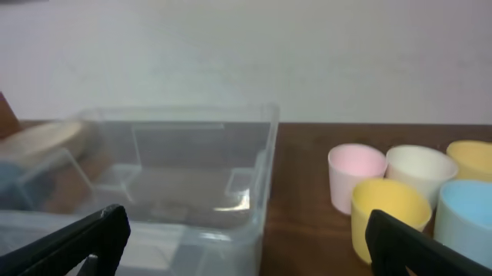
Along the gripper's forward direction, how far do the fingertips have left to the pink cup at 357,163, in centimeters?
About 24.6 centimeters
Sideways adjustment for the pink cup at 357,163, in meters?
Right: 0.166 meters
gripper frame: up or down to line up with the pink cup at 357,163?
Down
